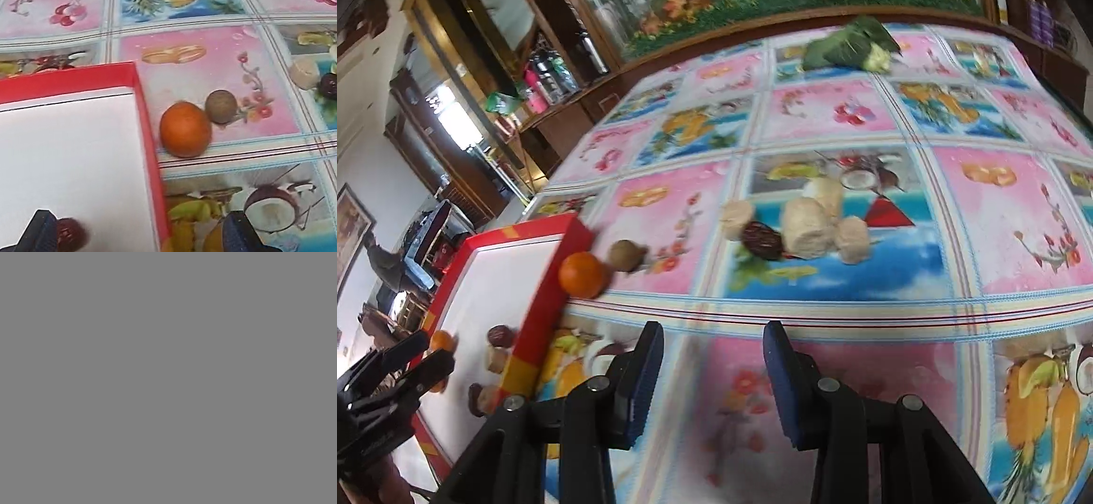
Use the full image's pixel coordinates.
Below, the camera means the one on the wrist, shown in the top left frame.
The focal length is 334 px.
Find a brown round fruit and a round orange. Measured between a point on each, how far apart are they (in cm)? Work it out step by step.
Brown round fruit: at (221, 107), depth ≈ 20.9 cm
Round orange: at (186, 128), depth ≈ 18.8 cm
Difference in the image plane ≈ 2.9 cm
Depth difference = 20.9 - 18.8 = 2.1 cm
Straight-line distance = √(difference in the image plane² + depth difference²) = √(2.9² + 2.1²) = 3.6 cm
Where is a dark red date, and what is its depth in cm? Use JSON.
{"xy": [70, 234], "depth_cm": 16.1}
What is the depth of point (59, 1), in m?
0.352
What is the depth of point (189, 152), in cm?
19.4
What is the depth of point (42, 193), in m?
0.190
